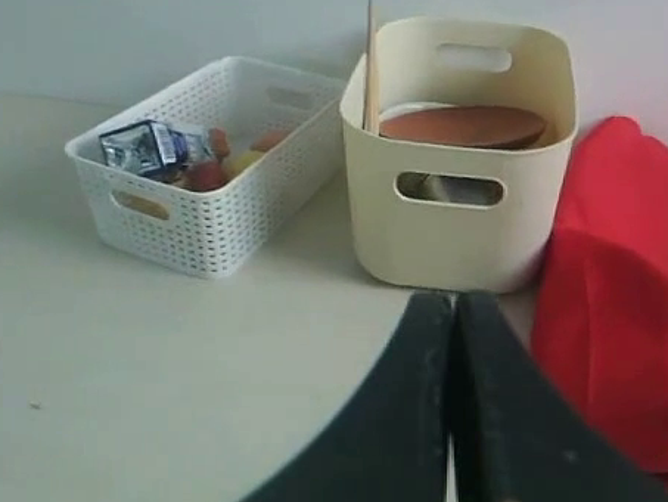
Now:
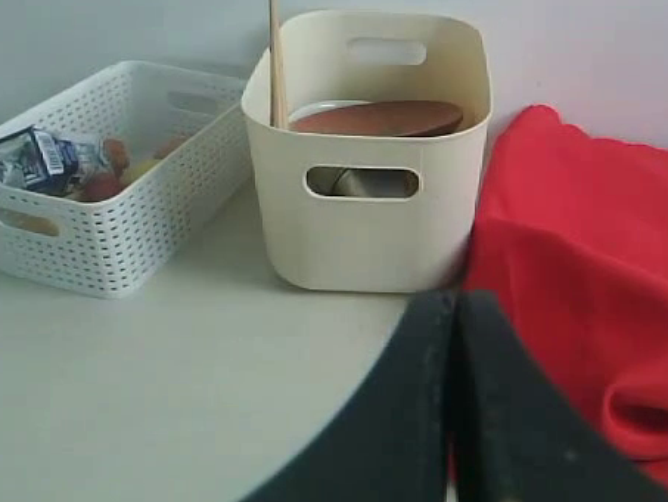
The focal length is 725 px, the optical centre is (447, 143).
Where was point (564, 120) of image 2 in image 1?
[645, 131]
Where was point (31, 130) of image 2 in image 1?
[149, 122]
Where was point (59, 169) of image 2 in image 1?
[172, 158]
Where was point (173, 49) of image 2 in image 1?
[272, 47]
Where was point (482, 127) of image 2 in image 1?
[568, 143]
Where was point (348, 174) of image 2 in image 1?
[435, 181]
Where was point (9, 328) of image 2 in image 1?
[123, 301]
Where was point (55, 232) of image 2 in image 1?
[165, 216]
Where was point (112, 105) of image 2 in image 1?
[216, 97]
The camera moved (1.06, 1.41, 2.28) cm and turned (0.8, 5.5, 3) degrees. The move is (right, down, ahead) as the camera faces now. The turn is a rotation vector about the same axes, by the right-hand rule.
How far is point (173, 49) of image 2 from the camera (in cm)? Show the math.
Match in image 1: (272, 47)
Lens distortion: small
Corrected for the turn = (272, 47) rotated by (-0.8, -5.5, -3) degrees = (192, 66)
Parallax in x = 192 - 173 = 19 px
Pixels from centre = 192 - 447 = -255 px
Depth = (focal length * move right - pixels from centre * move ahead) / parallax = (725 * 1.06 - (-255) * 2.28) / 19 = (768.5 - (-581.4)) / 19 = 1349.9 / 19 = 71.0 cm
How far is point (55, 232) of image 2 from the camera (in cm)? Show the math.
Match in image 1: (165, 216)
Lens distortion: small
Corrected for the turn = (165, 216) rotated by (-0.8, -5.5, -3) degrees = (86, 247)
Parallax in x = 86 - 55 = 31 px
Pixels from centre = 86 - 447 = -361 px
Depth = (focal length * move right - pixels from centre * move ahead) / parallax = (725 * 1.06 - (-361) * 2.28) / 31 = (768.5 - (-823.08)) / 31 = 1591.58 / 31 = 51.3 cm
